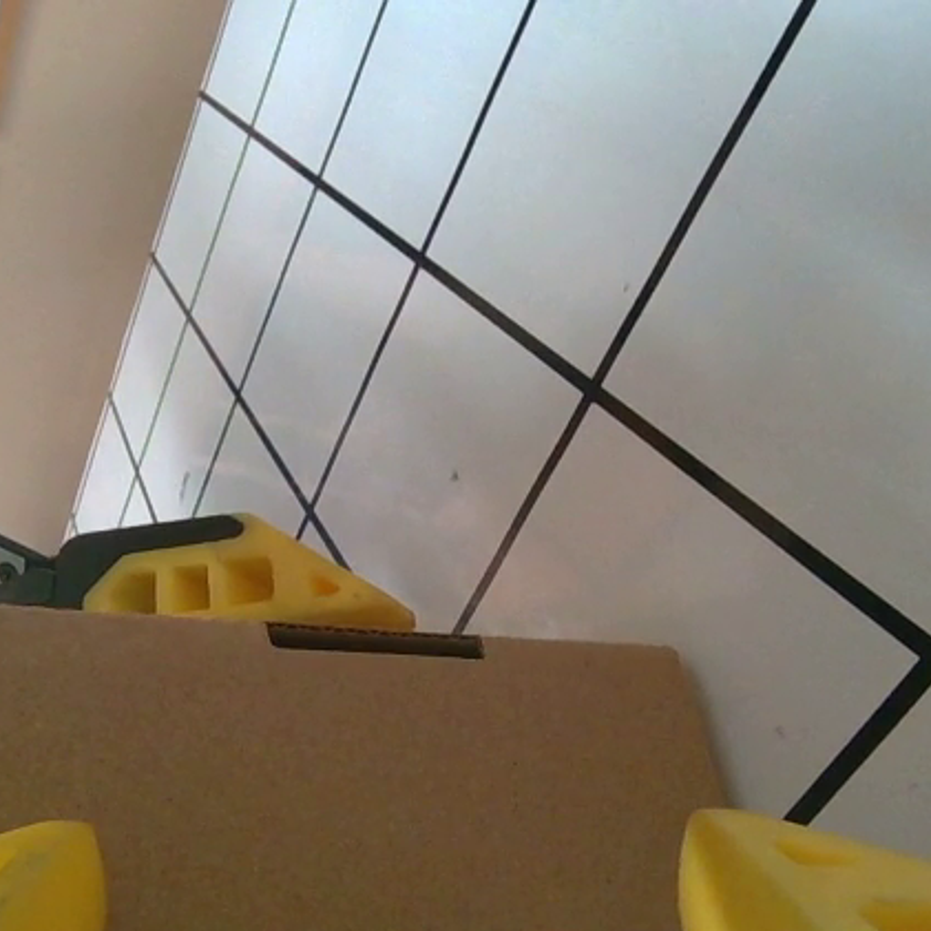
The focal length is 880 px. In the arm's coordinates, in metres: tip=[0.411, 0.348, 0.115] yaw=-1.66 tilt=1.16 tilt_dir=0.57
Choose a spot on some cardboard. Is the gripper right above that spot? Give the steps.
Cardboard: pixel (381, 852)
Spot straight below the gripper: (872, 851)
Error right in the image ≈ -0.030 m
Error up in the image ≈ 0.001 m
Image right, in the arm's axes = (cos(yaw), sin(yaw)) = (cos(-1.66), sin(-1.66)) = (-0.089, -0.996)
Image up, in the arm's axes = (-sin(yaw), cos(yaw)) = (0.996, -0.089)
Move = error right × image right + error up × image up = -0.030 × (-0.089, -0.996) + 0.001 × (0.996, -0.089) = (0.004, 0.030) m
Target = tip + move = (0.411, 0.348) + (0.004, 0.030) = (0.415, 0.378) m
Distance to move = √(0.004² + 0.030²) = 0.030 m
Lined up (within 0.02 m)? 0.030 ≥ 0.02, so no
